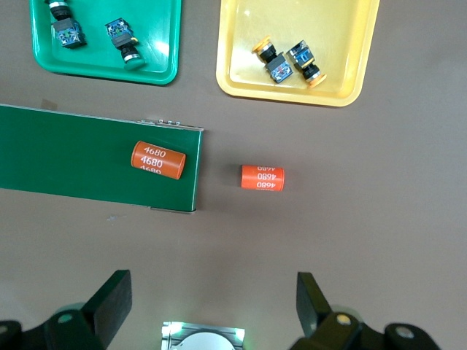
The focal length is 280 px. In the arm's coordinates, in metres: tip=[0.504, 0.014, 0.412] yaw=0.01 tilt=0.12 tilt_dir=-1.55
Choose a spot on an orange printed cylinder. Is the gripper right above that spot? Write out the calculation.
Orange printed cylinder: pixel (153, 158)
Spot straight below the gripper: (227, 158)
Offset right in the picture ≈ -0.125 m
Offset up in the picture ≈ 0.016 m
Picture right, in the arm's axes = (cos(yaw), sin(yaw)) = (cos(0.01), sin(0.01)) = (1.000, 0.010)
Picture up, in the arm's axes = (-sin(yaw), cos(yaw)) = (-0.010, 1.000)
Move = offset right × picture right + offset up × picture up = -0.125 × (1.000, 0.010) + 0.016 × (-0.010, 1.000) = (-0.125, 0.015) m
New position = tip + move = (0.504, 0.014) + (-0.125, 0.015) = (0.379, 0.029) m
Distance to move = √((-0.125)² + 0.015²) = 0.126 m
Lined up (within 0.02 m)? 0.126 ≥ 0.02, so no
